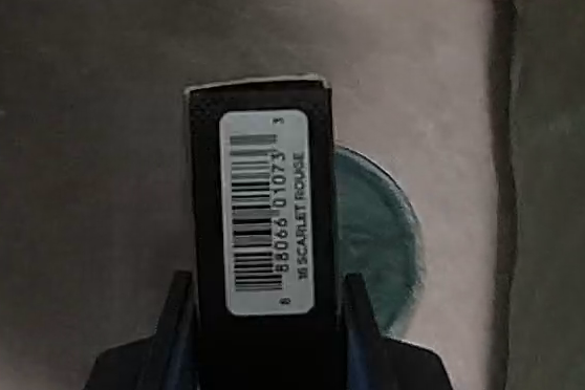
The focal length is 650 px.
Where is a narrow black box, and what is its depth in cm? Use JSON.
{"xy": [262, 138], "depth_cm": 10.4}
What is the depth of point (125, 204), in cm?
88.0
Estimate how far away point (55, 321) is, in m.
0.84
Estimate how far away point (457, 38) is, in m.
0.98
